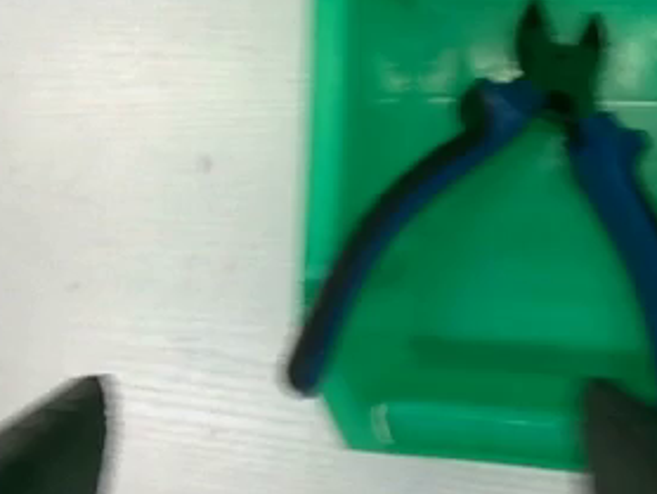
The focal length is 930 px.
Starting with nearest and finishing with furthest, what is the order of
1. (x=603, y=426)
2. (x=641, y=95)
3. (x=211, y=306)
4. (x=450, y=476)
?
(x=603, y=426), (x=641, y=95), (x=450, y=476), (x=211, y=306)

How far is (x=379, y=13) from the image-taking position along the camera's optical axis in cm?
26.1

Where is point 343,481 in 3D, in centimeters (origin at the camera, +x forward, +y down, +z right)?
(32.5, 8.2, 0.6)

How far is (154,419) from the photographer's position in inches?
13.57

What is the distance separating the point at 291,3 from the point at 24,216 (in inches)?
5.13

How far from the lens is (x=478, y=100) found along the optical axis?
0.258 m

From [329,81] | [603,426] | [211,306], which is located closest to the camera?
[603,426]

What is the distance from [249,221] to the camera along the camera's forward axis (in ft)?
1.080

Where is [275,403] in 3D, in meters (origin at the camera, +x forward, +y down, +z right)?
(0.330, 0.055, -0.019)

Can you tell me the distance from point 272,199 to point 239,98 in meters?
0.038

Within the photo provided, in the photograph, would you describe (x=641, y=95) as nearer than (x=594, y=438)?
No

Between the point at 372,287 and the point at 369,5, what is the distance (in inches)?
3.19

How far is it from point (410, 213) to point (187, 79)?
0.424 ft

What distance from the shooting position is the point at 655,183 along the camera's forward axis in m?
0.286

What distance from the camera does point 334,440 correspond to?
325mm

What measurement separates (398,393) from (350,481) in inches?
2.45

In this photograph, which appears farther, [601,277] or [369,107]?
[601,277]

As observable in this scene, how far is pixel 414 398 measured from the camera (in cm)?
27.2

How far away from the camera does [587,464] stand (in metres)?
0.139

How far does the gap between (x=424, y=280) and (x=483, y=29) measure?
0.083 metres

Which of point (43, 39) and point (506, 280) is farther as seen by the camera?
point (43, 39)

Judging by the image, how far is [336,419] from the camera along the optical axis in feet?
0.894

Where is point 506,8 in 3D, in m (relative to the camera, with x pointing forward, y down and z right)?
(0.295, -0.076, 0.057)
